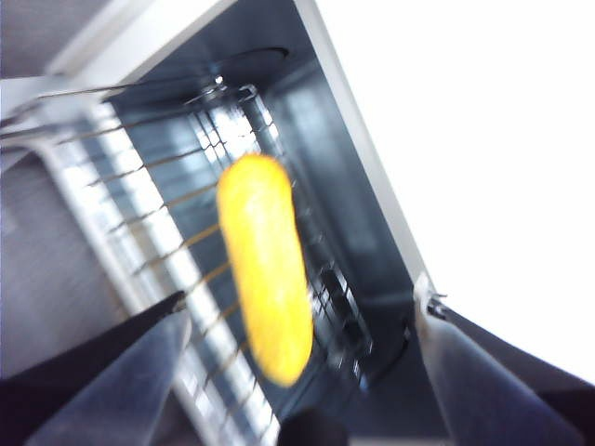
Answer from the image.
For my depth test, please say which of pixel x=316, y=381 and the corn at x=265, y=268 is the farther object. Pixel x=316, y=381 is farther.
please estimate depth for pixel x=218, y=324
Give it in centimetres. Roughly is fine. The camera is 28 centimetres from pixel x=218, y=324.
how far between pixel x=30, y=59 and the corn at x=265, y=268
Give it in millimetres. The distance is about 189 millimetres.
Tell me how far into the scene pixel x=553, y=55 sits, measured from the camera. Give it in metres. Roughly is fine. It's roughly 0.16 metres from the lens.
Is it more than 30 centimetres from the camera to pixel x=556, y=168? No
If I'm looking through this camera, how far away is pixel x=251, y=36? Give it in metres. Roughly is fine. Somewhere near 0.26 metres.
